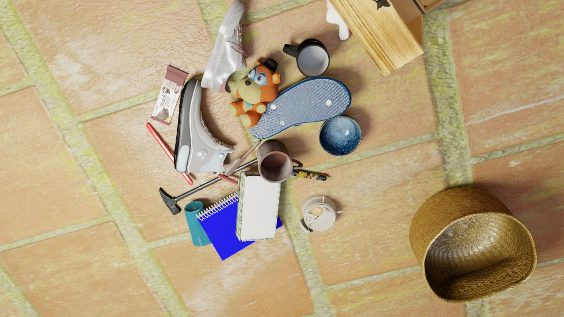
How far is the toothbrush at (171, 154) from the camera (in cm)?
113.9
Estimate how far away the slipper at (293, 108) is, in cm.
105.8
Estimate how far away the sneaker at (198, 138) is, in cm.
108.0
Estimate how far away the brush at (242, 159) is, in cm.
112.3
